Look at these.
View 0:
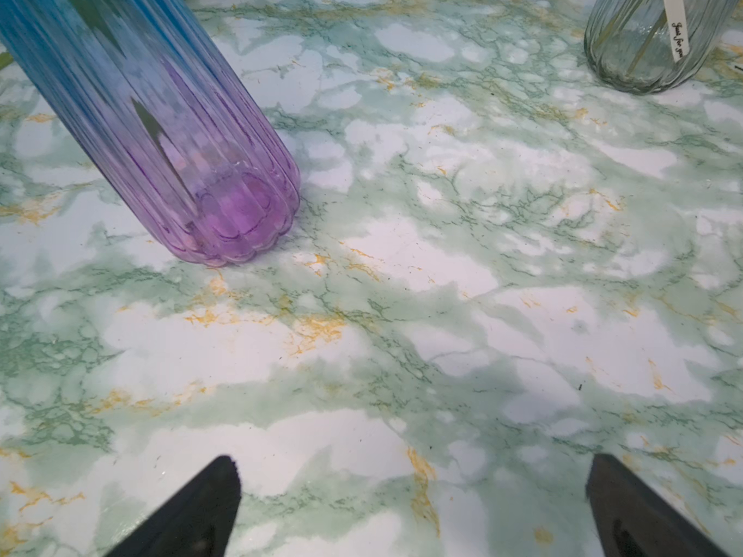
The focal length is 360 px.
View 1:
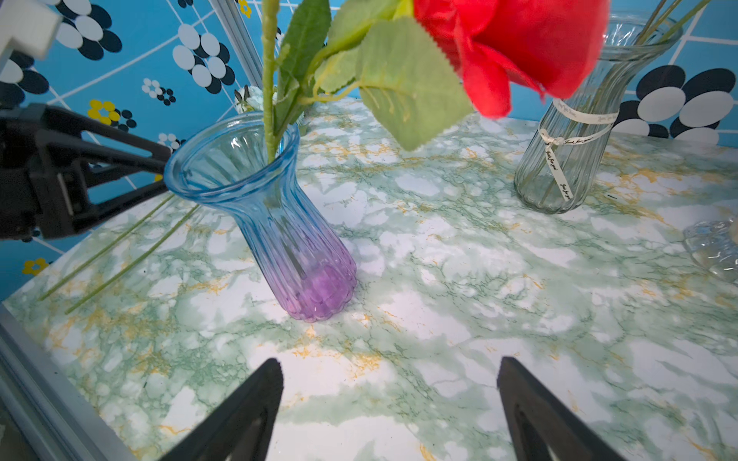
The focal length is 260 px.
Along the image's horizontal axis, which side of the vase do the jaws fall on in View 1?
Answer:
Right
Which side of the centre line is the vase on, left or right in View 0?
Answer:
Left
